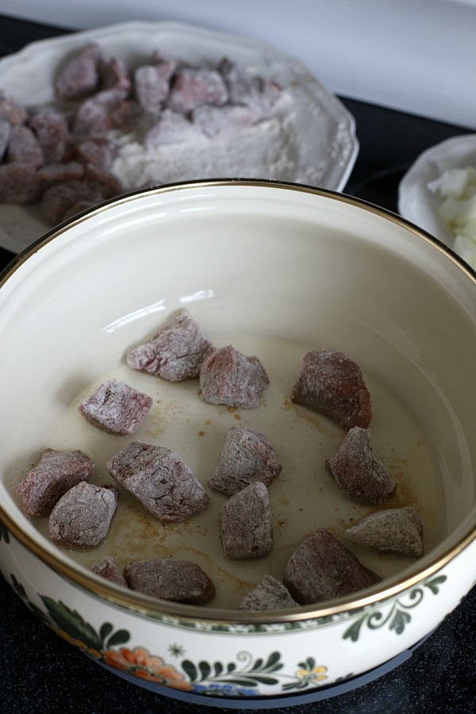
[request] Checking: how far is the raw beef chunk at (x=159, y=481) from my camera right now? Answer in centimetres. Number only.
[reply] 48.9
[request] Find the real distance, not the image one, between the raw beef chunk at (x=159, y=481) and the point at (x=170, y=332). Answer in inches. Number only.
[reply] 3.6
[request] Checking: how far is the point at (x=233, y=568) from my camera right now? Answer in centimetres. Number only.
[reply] 47.7
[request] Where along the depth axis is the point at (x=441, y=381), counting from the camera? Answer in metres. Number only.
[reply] 0.527
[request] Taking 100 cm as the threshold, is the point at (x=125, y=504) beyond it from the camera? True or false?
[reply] False
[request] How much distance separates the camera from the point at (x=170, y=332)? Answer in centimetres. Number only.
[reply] 55.3
